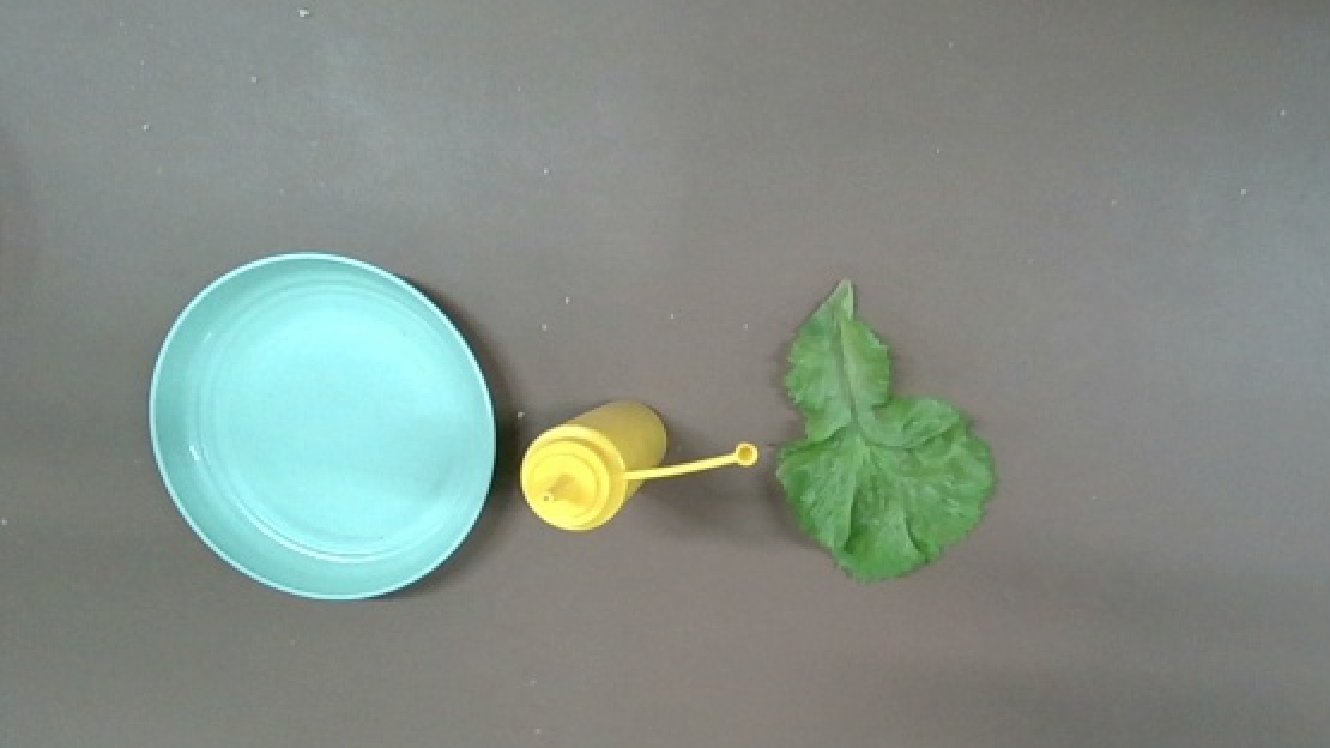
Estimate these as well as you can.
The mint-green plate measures 19 centimeters across.
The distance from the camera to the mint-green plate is 54 centimeters.
